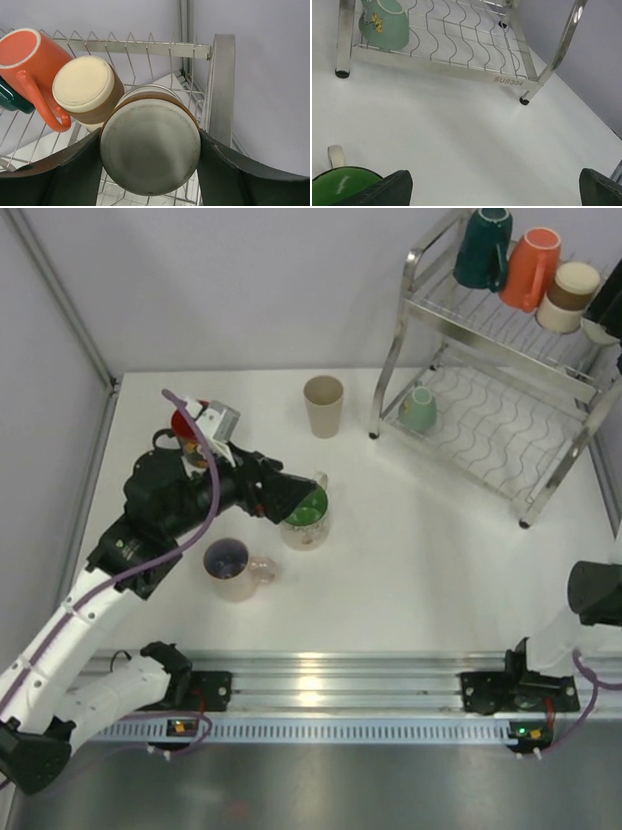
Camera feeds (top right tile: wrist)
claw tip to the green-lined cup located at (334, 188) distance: 288 millimetres
